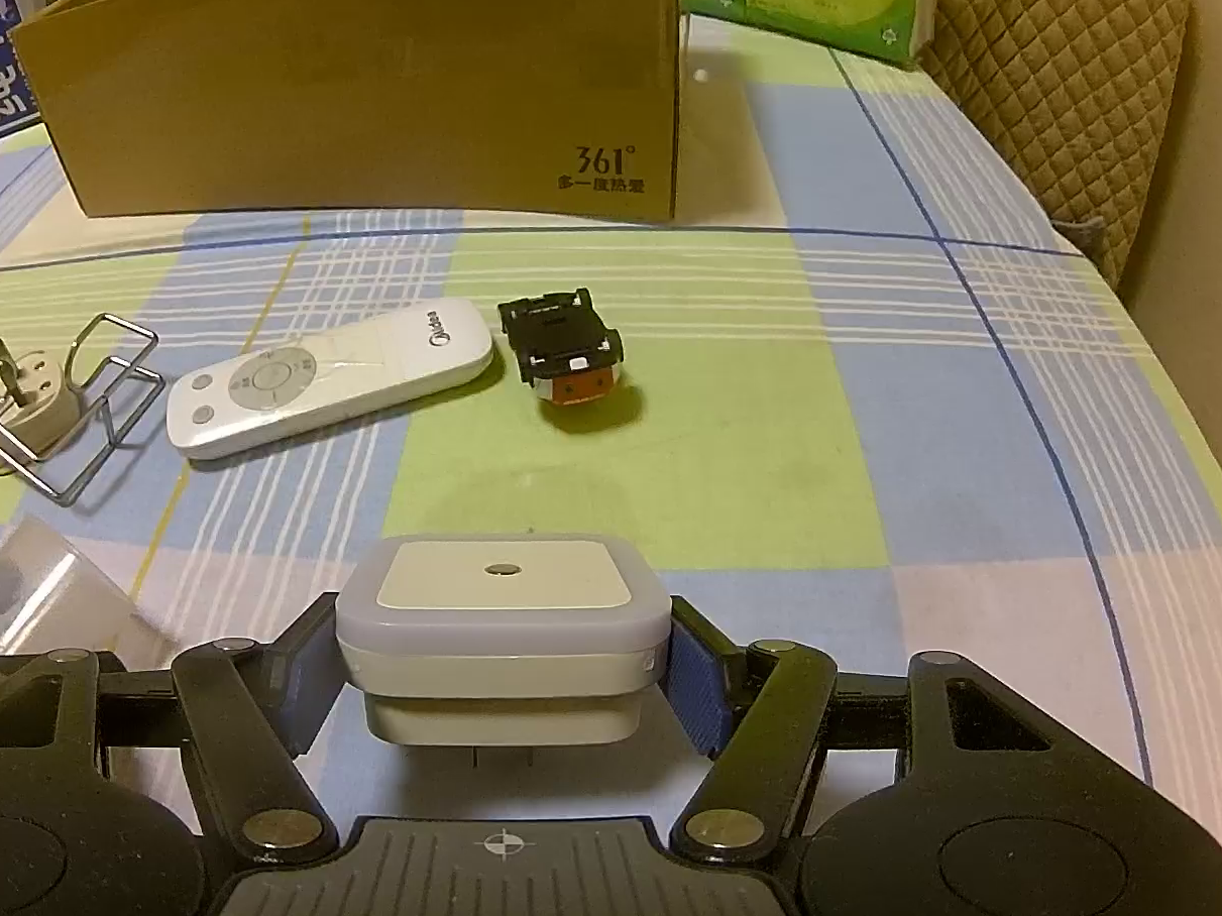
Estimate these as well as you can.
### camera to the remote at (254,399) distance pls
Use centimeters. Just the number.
23.9

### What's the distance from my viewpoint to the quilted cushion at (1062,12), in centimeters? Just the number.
48.6

